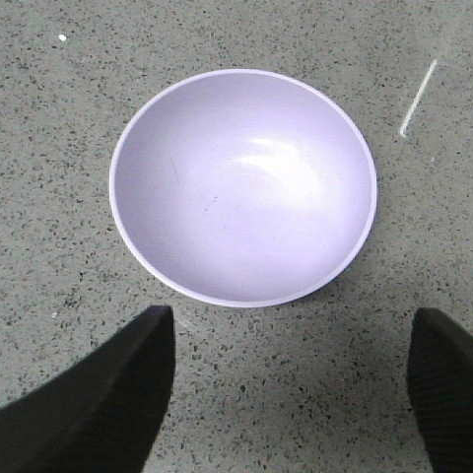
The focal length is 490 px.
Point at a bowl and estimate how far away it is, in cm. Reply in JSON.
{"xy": [242, 172], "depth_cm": 29.7}
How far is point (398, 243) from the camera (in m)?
0.307
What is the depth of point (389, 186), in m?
0.323
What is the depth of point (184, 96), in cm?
26.8
